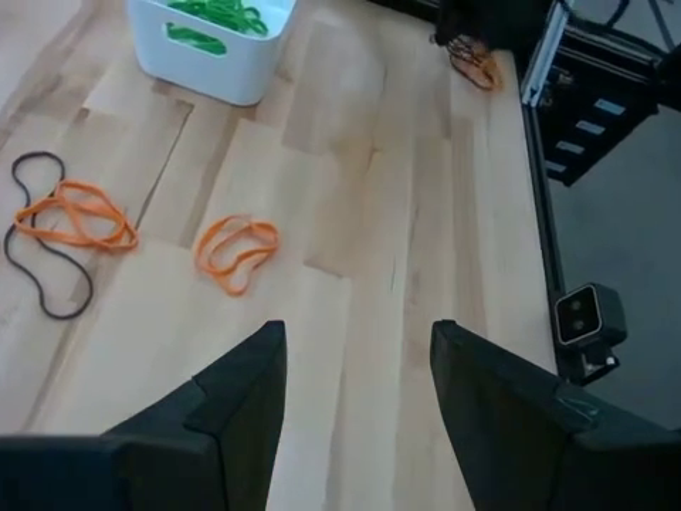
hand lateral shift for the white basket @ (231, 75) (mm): 91 to the left
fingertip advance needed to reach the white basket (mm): 354
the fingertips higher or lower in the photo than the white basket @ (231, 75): lower
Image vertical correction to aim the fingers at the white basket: up
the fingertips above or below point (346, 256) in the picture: below
